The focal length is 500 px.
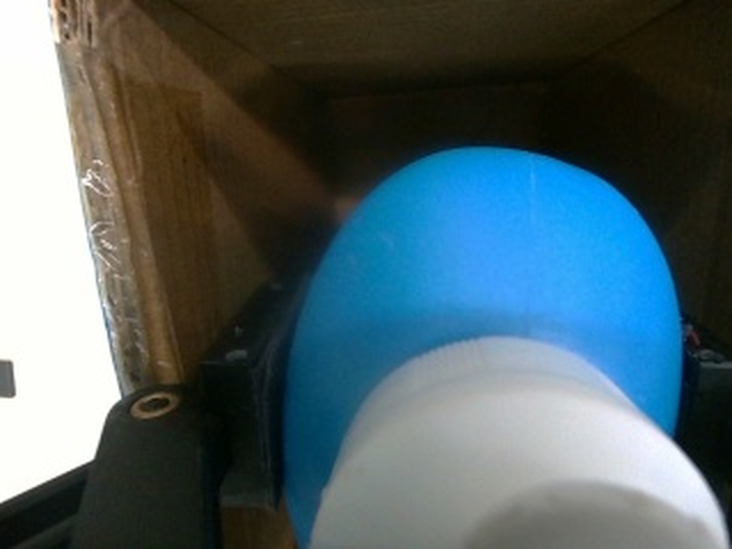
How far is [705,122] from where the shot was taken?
0.270 ft

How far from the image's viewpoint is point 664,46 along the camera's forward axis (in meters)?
0.089

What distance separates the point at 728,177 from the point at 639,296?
0.108ft

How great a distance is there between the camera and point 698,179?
0.080m

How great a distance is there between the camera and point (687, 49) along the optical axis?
81 millimetres

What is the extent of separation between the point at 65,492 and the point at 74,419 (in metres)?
0.251

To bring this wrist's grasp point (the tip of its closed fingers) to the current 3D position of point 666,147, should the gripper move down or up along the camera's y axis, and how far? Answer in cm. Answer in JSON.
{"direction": "up", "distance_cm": 3.2}

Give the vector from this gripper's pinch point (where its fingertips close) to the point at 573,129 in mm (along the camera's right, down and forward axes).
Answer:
(57, -60, 62)

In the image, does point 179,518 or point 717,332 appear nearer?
point 179,518

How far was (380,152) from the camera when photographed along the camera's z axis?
219mm

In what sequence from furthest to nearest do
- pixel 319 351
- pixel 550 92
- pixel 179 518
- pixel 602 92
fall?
pixel 550 92 > pixel 602 92 > pixel 319 351 > pixel 179 518

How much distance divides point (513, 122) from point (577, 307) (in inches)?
6.40

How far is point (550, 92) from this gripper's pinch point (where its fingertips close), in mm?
134

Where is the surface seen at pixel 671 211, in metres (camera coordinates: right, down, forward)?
(0.057, -0.012, 0.089)

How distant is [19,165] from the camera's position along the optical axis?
0.253m

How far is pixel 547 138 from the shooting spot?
8.05 inches

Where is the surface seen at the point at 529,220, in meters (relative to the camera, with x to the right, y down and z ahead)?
(0.023, -0.008, 0.069)

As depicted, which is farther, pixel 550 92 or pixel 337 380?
pixel 550 92

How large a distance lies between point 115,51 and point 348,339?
0.049m

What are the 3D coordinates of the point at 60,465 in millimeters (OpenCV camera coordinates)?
(-172, 108, 292)

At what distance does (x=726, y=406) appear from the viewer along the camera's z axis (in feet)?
0.225

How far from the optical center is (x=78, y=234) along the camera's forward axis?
0.257 meters

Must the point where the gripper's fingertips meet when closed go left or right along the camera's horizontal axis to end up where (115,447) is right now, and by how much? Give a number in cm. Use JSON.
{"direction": "left", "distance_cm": 4.8}

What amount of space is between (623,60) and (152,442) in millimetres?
126

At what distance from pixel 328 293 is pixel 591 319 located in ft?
0.126

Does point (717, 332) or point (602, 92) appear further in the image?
point (602, 92)

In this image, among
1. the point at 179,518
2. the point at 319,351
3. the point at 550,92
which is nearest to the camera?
the point at 179,518
